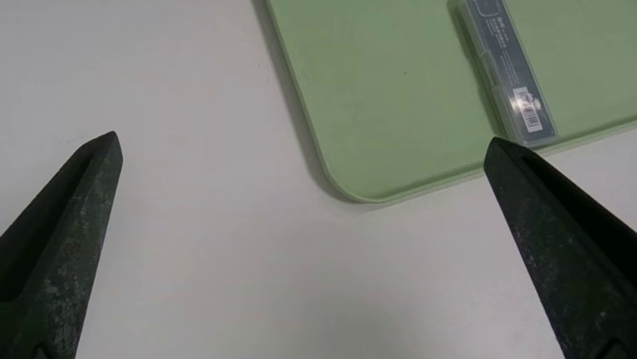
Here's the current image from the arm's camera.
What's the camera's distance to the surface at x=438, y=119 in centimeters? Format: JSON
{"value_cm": 36.8}
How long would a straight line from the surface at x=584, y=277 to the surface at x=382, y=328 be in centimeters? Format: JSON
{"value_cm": 24.4}
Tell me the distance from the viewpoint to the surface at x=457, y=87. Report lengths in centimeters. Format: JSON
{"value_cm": 37.9}
